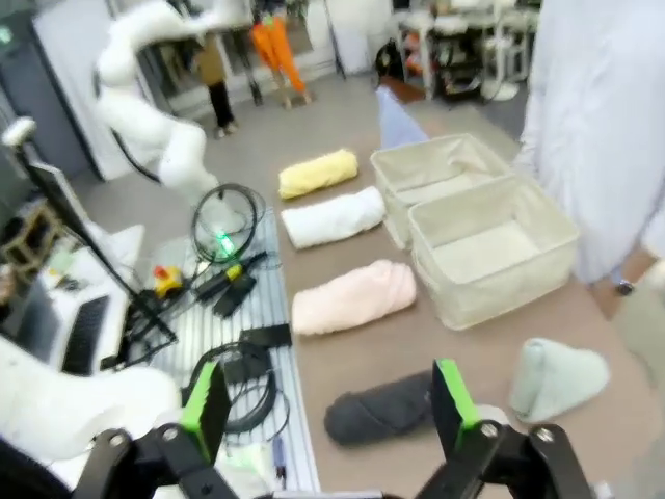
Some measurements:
[INFO] camera depth of the spot at column 567, row 356 (centimeters): 43.3
[INFO] the arm bases at pixel column 223, row 237 camera depth (centimeters): 112.5
[INFO] 3D dist the light blue cone at pixel column 397, row 122 to the grey-green cone at pixel column 556, row 379 (centimeters): 82.3
[INFO] depth at the grey-green cone at pixel column 556, row 379 (centimeters): 42.2
[INFO] foreground pick, the spot at column 489, row 92 vs the light blue cone at pixel column 397, row 122: light blue cone at pixel column 397, row 122
[INFO] estimated depth of the spot at column 442, row 61 (centimeters): 280.9
[INFO] closer one (the spot at column 272, row 169, the spot at column 240, row 363): spot at column 240, row 363
